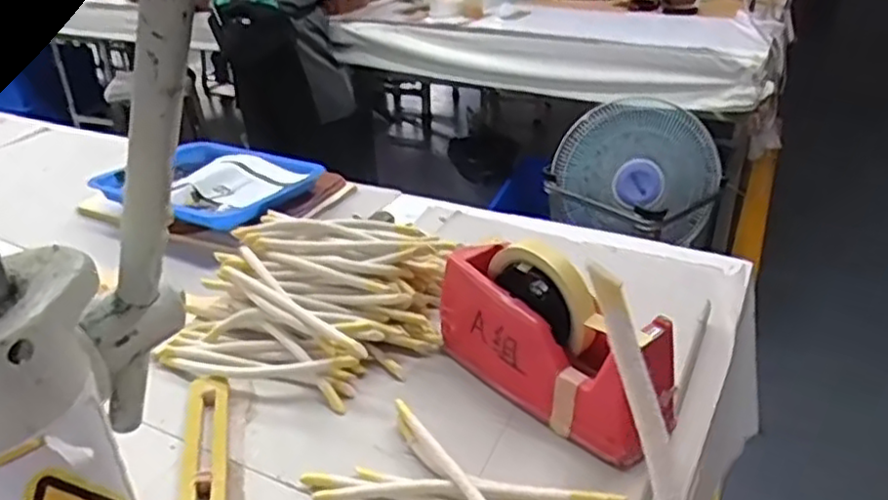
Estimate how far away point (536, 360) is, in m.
0.52
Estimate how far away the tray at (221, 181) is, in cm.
100.5
